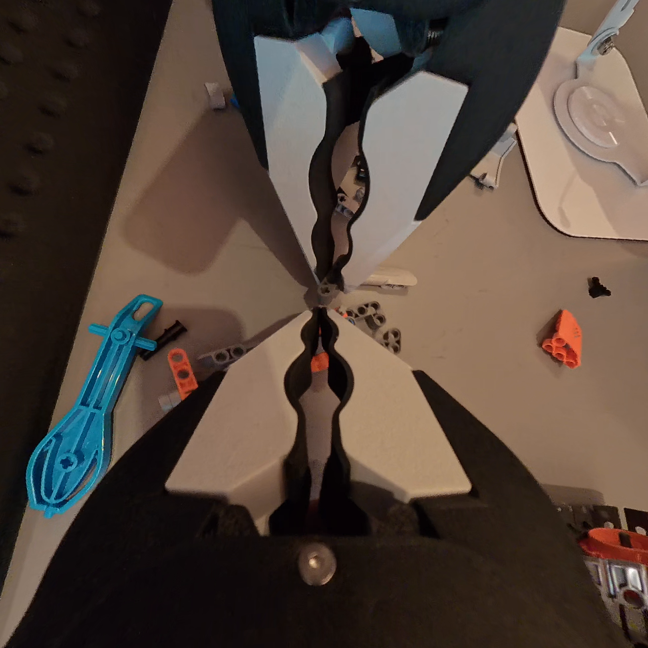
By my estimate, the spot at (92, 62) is 169 mm from the camera.
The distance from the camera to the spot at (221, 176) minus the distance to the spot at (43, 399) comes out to 61 mm.
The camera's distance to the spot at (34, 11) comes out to 167 mm.
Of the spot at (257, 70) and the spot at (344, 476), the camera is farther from the spot at (257, 70).
